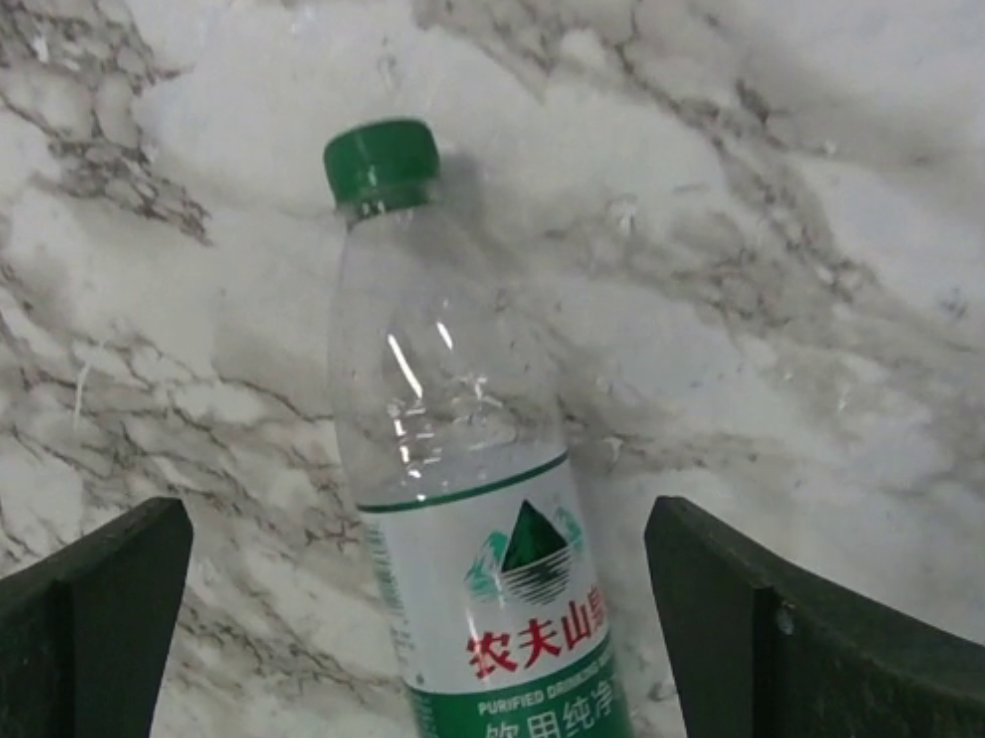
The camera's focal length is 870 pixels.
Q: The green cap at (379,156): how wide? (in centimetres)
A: About 2.0 centimetres across.
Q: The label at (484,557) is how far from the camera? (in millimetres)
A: 223 millimetres or so.
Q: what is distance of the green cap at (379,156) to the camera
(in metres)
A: Estimated at 0.233 metres.
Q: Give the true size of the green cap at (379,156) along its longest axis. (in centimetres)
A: Probably 3.2 centimetres.
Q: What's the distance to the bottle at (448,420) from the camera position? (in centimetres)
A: About 28.4 centimetres from the camera.
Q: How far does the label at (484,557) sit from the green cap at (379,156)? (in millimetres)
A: Best guess: 111 millimetres.
